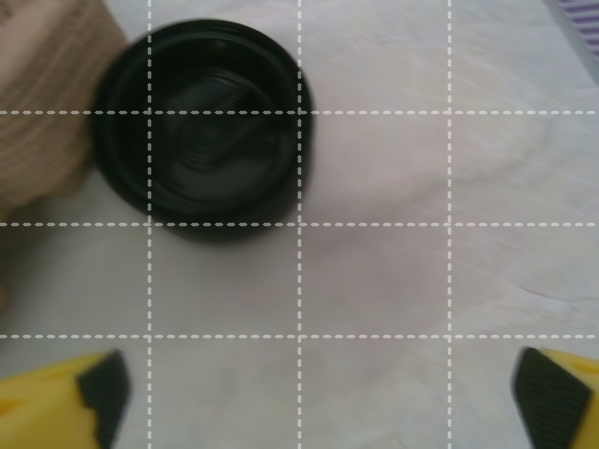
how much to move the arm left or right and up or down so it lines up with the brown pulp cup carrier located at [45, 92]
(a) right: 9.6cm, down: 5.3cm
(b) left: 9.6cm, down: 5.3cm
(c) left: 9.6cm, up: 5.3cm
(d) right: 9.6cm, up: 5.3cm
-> c
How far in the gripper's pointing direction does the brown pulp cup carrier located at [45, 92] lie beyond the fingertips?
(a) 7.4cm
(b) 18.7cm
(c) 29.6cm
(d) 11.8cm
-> a
